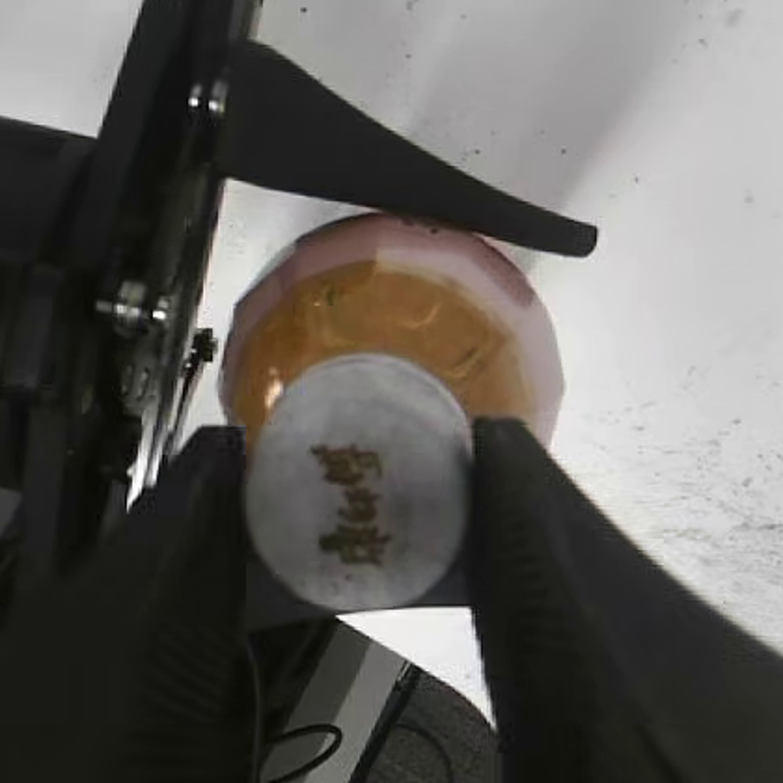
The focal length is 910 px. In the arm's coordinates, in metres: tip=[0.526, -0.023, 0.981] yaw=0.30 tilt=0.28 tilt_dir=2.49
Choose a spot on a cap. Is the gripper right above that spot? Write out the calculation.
Cap: at (357, 481)
Spot straight below the gripper: (360, 492)
Gap right in the image: about 0.001 m
Gap up in the image: about 0.006 m
Image right, in the arm's axes = (cos(yaw), sin(yaw)) = (cos(0.30), sin(0.30)) = (0.955, 0.296)
Image up, in the arm's axes = (-sin(yaw), cos(yaw)) = (-0.296, 0.955)
Move = gap right * image right + gap up * image up = 0.001 * (0.955, 0.296) + 0.006 * (-0.296, 0.955) = (-0.001, 0.006) m
Goal = tip + move = (0.526, -0.023) + (-0.001, 0.006) = (0.525, -0.017) m
Distance to move = sqrt((-0.001)^2 + 0.006^2) = 0.006 m
Lined up (within 0.02 m)? 0.006 < 0.02, so yes
